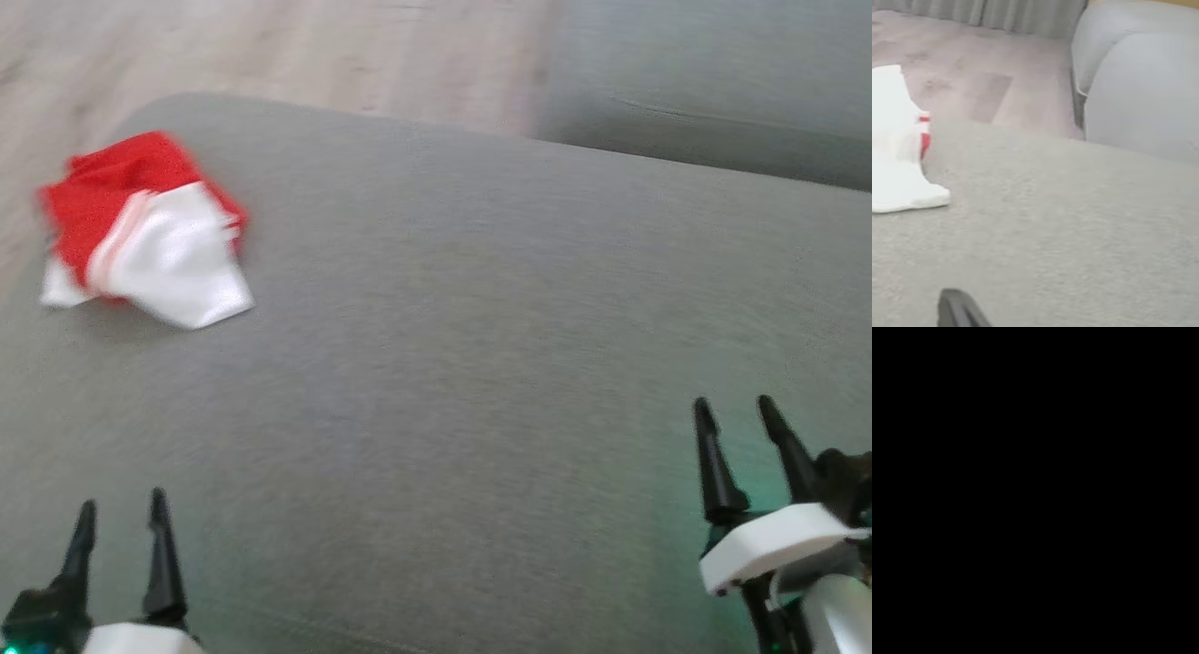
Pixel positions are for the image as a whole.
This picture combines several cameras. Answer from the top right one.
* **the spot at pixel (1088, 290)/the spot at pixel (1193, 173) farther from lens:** The spot at pixel (1193, 173).
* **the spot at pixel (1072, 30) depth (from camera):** 3.819 metres.
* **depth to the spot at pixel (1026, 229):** 0.307 metres.
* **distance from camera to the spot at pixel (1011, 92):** 2.247 metres.
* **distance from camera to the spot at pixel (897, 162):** 0.326 metres.
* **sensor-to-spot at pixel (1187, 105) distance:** 0.913 metres.
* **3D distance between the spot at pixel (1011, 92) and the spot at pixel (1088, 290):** 2.014 metres.
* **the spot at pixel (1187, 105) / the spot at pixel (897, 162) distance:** 0.662 metres.
